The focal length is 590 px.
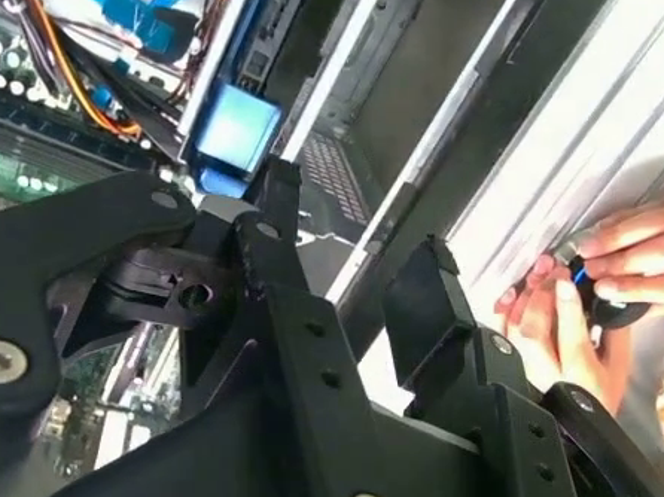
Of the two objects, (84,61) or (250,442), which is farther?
(84,61)

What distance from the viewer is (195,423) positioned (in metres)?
0.07

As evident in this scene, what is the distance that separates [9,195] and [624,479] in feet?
1.18

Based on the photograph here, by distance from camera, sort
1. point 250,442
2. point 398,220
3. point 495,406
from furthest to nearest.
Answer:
point 398,220 → point 495,406 → point 250,442

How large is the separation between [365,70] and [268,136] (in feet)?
0.55

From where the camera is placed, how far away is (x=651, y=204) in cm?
41.3

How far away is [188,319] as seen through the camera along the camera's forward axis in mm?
113

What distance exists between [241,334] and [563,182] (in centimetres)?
38.0

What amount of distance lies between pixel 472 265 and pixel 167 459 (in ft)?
1.33

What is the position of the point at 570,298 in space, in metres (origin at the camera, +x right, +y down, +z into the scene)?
(0.162, 0.034, 0.405)

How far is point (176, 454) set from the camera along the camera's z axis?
6.7cm

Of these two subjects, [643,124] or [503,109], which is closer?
[503,109]

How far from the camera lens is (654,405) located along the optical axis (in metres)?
0.64

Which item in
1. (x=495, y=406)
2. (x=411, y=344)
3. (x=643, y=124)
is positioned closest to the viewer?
(x=495, y=406)

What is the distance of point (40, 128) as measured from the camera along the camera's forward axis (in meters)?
0.32

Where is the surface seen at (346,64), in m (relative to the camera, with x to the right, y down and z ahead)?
(0.008, -0.110, 0.356)

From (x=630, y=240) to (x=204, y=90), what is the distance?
12.52 inches

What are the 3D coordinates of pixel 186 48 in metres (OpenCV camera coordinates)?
(-0.041, -0.056, 0.165)

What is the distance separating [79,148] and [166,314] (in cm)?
26.5

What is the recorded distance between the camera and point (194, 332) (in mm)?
115

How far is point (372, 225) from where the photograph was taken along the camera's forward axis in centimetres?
22.5

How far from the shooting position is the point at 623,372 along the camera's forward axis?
469 mm

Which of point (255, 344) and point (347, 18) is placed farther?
point (347, 18)
